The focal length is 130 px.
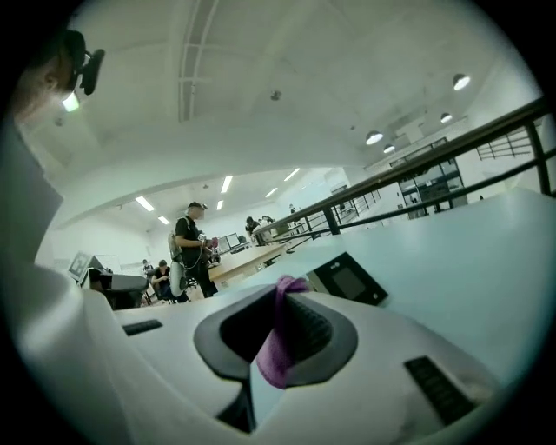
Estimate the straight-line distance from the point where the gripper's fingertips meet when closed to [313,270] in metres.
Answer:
0.173

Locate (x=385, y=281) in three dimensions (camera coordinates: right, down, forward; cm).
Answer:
(25.2, 14.8, 24.4)

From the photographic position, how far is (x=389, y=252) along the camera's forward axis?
0.349 meters

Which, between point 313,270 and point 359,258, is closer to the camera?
point 313,270

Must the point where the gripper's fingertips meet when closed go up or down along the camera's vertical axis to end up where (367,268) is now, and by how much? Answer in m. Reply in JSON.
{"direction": "down", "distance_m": 0.095}

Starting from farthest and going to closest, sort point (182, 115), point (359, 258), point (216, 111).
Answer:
point (216, 111) → point (182, 115) → point (359, 258)

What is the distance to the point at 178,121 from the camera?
1.726 metres

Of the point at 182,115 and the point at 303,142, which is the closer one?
the point at 182,115

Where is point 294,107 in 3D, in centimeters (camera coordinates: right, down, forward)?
(34.7, -262.5, 252.0)

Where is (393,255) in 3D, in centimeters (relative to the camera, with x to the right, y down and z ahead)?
(35.6, 11.2, 32.3)

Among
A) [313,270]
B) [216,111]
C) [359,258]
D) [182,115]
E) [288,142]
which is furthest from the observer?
[288,142]

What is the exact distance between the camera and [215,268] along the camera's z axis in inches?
52.56

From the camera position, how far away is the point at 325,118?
2.899m

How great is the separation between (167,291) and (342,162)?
6153mm

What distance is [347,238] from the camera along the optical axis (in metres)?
0.703

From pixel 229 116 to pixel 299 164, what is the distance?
1.980 metres

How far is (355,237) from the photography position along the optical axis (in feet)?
2.134

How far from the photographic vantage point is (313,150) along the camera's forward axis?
11.201 ft

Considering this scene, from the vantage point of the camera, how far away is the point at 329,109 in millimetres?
2646

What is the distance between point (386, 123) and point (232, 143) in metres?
5.197

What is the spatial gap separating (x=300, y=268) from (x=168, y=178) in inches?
88.30

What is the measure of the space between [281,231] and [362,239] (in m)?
2.271

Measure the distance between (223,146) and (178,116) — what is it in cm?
105.8

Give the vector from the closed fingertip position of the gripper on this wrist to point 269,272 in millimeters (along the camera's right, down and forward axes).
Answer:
(-42, 223, 539)

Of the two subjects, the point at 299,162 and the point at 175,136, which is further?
the point at 299,162

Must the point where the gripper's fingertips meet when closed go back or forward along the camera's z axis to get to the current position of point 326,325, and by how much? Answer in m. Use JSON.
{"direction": "back", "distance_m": 0.050}

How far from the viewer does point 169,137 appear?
1.655m
